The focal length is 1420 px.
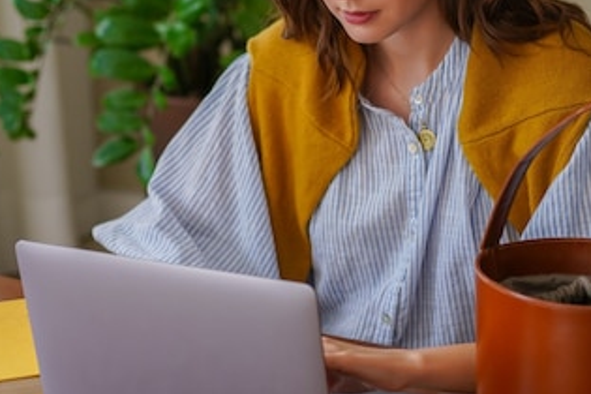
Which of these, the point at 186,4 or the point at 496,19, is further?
the point at 186,4

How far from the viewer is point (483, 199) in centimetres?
174

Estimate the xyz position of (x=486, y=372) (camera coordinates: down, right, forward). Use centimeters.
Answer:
(16, 17, 129)

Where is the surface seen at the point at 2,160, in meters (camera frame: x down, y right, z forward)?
(-0.10, -0.77, 3.73)

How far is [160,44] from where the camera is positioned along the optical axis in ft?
9.46

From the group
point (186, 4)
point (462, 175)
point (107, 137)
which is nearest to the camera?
point (462, 175)

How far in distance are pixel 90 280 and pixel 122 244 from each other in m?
0.46

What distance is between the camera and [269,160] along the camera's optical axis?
72.7 inches

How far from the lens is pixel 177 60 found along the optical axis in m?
3.27

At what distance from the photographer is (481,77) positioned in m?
1.72

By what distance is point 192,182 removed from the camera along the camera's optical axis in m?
1.82

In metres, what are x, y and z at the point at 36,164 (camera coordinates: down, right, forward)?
(-0.08, -0.67, 3.66)

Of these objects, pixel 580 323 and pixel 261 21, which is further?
pixel 261 21

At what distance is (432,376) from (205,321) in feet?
1.00

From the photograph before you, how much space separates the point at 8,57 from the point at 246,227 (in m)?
1.40

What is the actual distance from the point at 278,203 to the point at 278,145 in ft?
0.25

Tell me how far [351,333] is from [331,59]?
13.9 inches

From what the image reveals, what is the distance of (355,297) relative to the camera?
6.09ft

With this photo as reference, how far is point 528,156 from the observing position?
132 cm

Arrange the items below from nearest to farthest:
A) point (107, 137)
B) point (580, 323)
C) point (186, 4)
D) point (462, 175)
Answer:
point (580, 323) → point (462, 175) → point (186, 4) → point (107, 137)

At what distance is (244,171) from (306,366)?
0.61 metres

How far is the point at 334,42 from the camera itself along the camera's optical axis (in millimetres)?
1821

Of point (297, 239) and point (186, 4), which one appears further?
point (186, 4)
